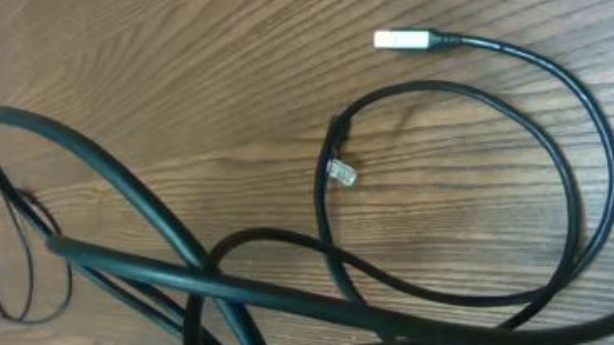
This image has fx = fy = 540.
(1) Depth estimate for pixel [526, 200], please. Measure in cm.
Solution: ~26.7 cm.
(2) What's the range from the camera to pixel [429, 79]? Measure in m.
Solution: ~0.297 m.
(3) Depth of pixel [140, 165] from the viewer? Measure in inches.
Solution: ~18.7 in.
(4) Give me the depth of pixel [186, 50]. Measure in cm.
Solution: ~42.8 cm.
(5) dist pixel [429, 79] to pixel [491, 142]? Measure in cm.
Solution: ~4.9 cm.
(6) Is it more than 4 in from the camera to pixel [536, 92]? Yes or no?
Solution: Yes.
